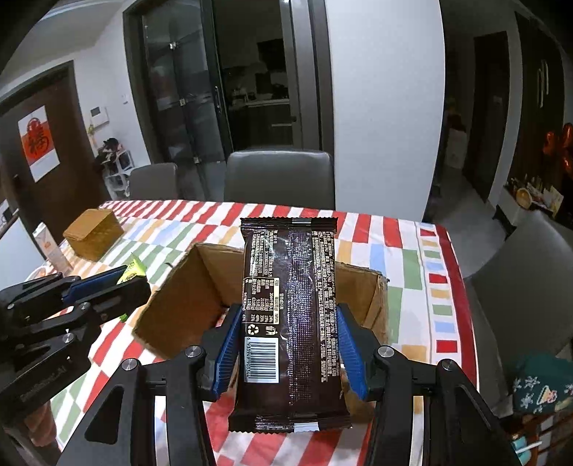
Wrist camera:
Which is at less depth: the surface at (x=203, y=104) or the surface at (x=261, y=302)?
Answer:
the surface at (x=261, y=302)
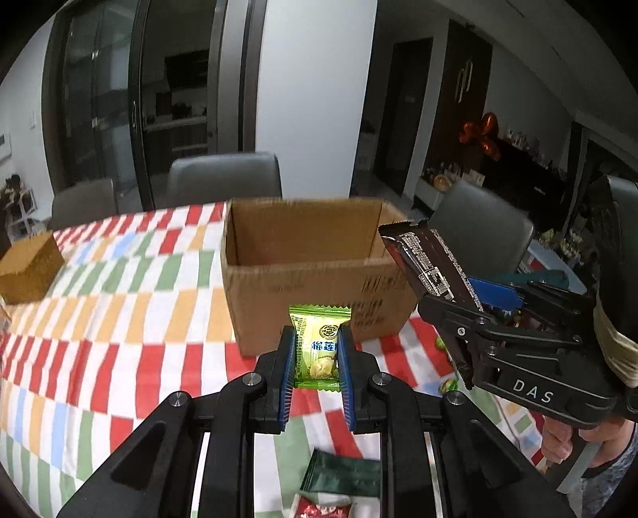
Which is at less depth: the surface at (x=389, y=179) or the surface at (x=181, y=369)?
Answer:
the surface at (x=181, y=369)
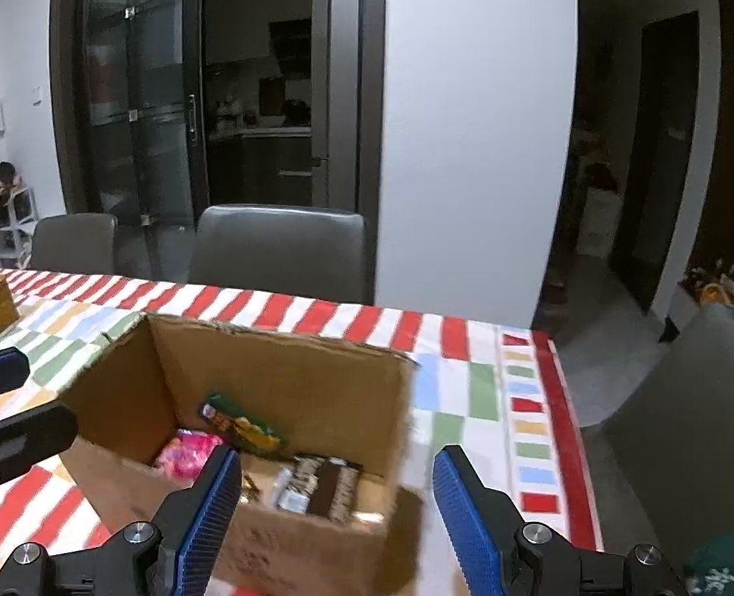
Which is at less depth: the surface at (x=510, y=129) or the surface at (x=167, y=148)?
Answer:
the surface at (x=510, y=129)
